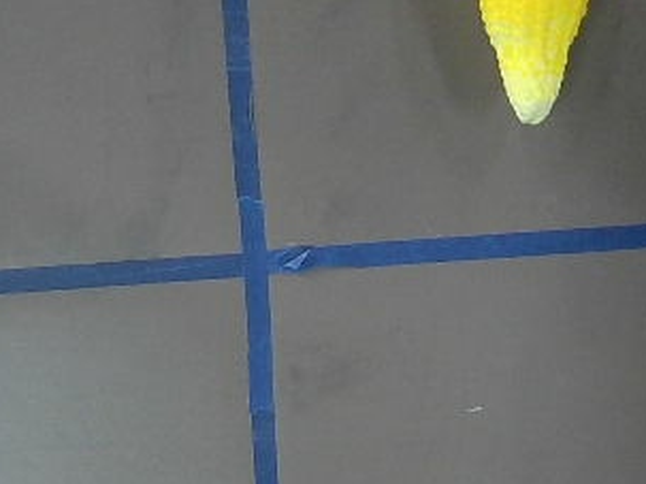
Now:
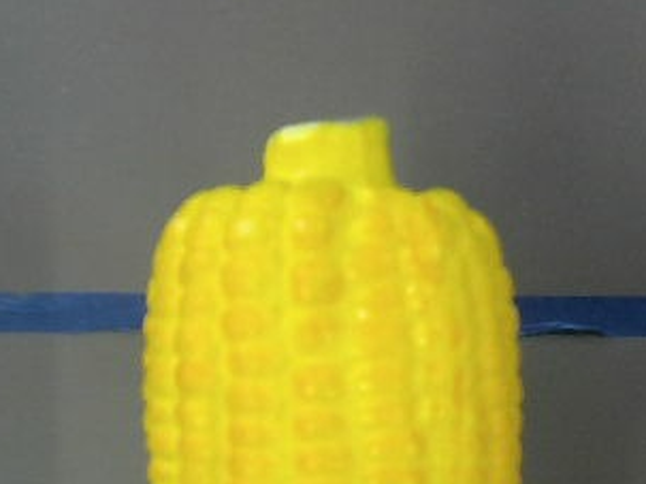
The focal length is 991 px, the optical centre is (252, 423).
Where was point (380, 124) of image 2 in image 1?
out of view
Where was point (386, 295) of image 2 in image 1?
out of view
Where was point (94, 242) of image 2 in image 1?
out of view
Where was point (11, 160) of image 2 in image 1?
out of view
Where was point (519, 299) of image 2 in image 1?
out of view
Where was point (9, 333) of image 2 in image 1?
out of view
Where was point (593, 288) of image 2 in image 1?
out of view
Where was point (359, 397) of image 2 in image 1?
out of view
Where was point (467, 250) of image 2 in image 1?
out of view
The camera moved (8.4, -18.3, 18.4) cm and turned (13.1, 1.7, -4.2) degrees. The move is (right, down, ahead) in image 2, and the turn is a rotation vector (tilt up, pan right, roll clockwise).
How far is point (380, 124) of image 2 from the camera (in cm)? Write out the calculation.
Same point in image 1: out of view, so can't triangulate
Estimated depth ≈ 12.9 cm
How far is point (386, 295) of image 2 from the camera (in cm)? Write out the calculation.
Same point in image 1: out of view, so can't triangulate
Estimated depth ≈ 11.7 cm
